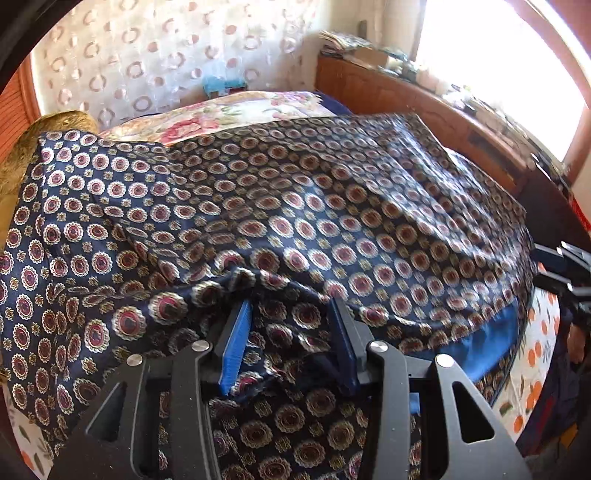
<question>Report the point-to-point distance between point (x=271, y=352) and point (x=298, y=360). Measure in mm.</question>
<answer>15</answer>
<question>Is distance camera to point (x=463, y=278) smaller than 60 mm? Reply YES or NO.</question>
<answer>NO.</answer>
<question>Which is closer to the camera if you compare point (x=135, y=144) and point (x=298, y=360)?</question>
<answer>point (x=298, y=360)</answer>
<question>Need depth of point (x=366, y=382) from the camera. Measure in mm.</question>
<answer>61</answer>
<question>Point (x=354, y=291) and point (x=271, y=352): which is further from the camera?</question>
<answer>point (x=354, y=291)</answer>
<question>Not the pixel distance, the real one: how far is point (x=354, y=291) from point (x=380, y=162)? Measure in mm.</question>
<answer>155</answer>
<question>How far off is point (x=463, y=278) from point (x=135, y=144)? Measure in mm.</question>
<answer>330</answer>
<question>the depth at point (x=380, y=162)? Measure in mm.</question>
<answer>218</answer>
